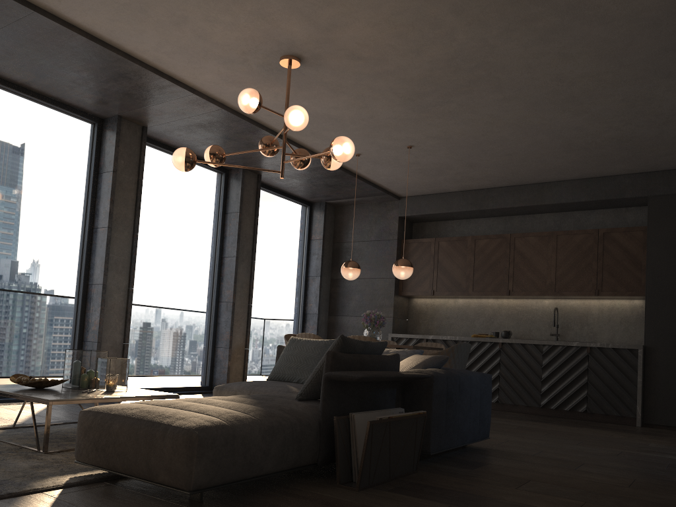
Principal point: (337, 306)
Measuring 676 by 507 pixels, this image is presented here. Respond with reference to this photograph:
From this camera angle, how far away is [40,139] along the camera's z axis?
578 centimetres

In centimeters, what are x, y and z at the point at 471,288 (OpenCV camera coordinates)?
(191, -26, 832)

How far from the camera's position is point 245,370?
7.84 meters

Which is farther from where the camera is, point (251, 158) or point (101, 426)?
point (251, 158)

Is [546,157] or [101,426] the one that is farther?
[546,157]

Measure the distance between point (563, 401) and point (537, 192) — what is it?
9.06 feet

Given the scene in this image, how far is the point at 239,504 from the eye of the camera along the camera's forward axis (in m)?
2.55

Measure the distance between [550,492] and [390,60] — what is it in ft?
11.4

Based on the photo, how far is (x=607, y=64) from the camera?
180 inches

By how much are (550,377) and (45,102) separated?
6529 millimetres

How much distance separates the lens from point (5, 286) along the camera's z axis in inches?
217

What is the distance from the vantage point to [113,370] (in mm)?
3873

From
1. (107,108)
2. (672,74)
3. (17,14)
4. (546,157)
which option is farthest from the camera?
(546,157)

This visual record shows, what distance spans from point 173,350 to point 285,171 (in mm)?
2770

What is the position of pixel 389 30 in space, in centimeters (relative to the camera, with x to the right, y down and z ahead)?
(38, -204, 430)

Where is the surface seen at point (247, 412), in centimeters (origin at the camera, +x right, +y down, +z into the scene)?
(-44, 52, 287)

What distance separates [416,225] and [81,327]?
17.3ft

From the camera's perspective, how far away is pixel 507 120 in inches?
228

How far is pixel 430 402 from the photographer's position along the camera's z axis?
3.72m

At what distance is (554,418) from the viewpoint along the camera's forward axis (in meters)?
7.18

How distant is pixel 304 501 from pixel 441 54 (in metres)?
3.60

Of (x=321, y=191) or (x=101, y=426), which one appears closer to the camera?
(x=101, y=426)

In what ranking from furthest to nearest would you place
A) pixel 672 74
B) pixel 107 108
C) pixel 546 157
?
pixel 546 157 → pixel 107 108 → pixel 672 74
